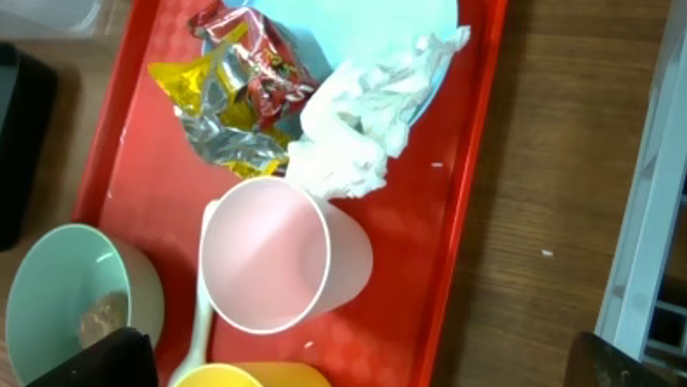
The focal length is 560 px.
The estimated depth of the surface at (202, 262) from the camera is 295 millimeters.
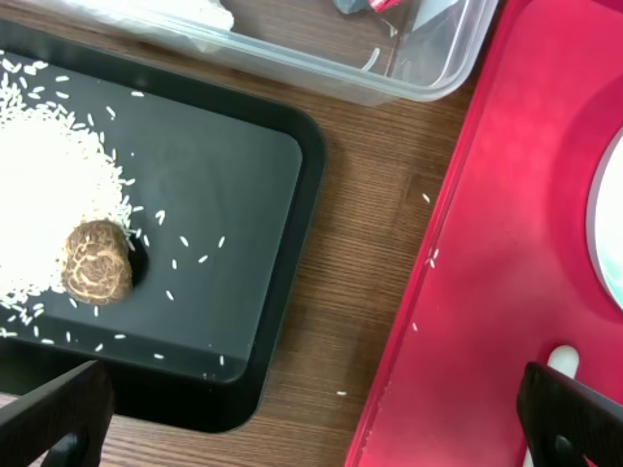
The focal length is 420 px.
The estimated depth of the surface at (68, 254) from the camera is 230 millimeters.
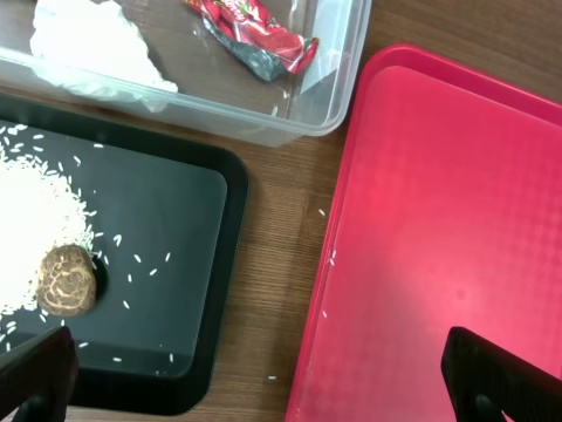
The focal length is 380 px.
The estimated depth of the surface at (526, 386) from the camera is 69 millimeters.
